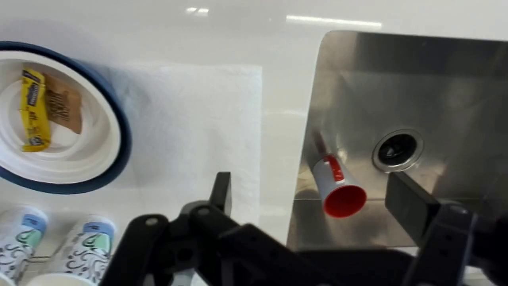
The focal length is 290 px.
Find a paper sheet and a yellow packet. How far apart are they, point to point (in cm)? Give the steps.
Paper sheet: at (194, 122), depth ≈ 38.5 cm
Yellow packet: at (35, 113), depth ≈ 32.2 cm
Difference across the image ≈ 16.2 cm
Depth difference = 38.5 - 32.2 = 6.3 cm
Straight-line distance = sqrt(difference across the image^2 + depth difference^2) = sqrt(16.2^2 + 6.3^2) = 17.4 cm
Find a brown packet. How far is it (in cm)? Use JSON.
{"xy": [63, 104], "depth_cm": 32.3}
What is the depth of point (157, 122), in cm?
38.0
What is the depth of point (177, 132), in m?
0.390
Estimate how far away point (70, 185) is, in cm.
34.9
